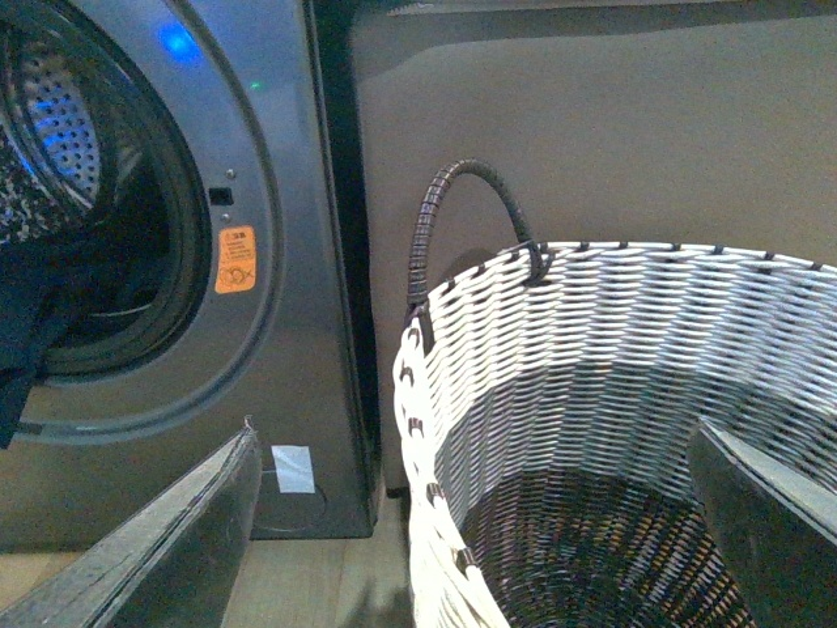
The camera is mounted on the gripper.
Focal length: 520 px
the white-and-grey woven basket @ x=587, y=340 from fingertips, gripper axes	12.7 centimetres to the right, then 15.5 centimetres down, then 28.0 centimetres forward.
